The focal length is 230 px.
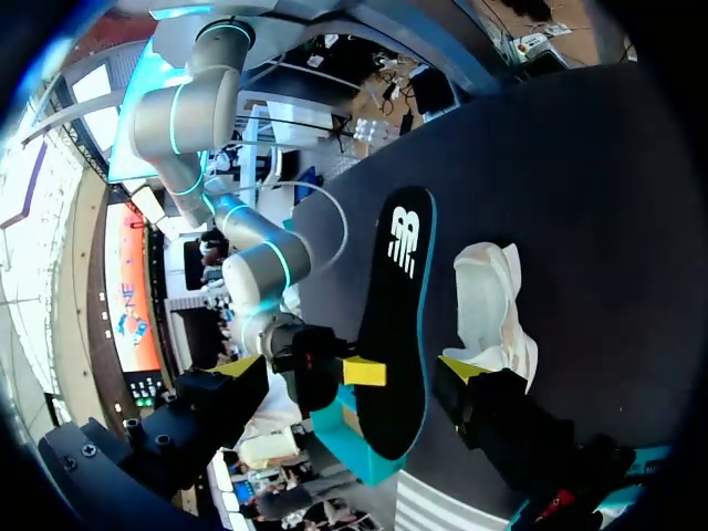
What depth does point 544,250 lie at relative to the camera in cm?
27.0

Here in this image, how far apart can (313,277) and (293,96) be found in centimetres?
153.4

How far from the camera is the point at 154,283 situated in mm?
4640

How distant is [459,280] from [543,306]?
0.517 ft

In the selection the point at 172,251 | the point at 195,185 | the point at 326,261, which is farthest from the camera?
the point at 172,251

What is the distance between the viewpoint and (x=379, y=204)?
22.58 inches

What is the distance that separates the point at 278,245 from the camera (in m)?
0.423

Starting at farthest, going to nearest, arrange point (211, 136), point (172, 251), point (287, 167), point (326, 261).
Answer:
point (172, 251) > point (287, 167) > point (326, 261) > point (211, 136)

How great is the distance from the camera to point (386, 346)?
19.6cm

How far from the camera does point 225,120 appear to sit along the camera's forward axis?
0.810 feet

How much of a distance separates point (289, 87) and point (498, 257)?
1.923m

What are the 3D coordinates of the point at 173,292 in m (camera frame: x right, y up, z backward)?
(-4.922, -0.594, -5.055)

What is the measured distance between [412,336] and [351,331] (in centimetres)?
57.7

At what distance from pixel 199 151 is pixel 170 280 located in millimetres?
6691

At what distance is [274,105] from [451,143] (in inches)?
80.59

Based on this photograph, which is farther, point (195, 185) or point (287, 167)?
point (287, 167)

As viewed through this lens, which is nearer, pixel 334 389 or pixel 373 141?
pixel 334 389

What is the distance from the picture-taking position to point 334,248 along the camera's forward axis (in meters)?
0.774

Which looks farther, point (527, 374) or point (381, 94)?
point (381, 94)

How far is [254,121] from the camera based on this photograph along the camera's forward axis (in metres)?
1.982

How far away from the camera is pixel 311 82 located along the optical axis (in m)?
1.430

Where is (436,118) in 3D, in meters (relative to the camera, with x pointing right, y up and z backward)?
(0.179, 0.323, -0.398)

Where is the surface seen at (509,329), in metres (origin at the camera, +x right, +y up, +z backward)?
(0.204, -0.075, -0.247)
